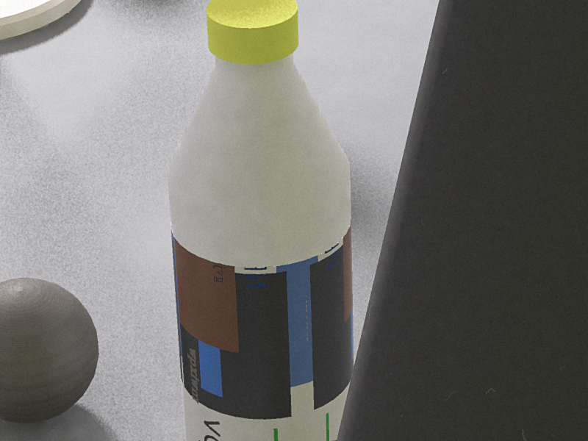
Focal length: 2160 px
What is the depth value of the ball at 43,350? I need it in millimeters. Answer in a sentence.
The z-distance from the camera to the ball at 43,350 is 819 millimeters.
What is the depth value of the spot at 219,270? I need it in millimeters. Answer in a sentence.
The z-distance from the camera to the spot at 219,270 is 727 millimeters.
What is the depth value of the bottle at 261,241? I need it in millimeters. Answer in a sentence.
The z-distance from the camera to the bottle at 261,241 is 718 millimeters.
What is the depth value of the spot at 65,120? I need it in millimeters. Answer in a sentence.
The z-distance from the camera to the spot at 65,120 is 1068 millimeters.
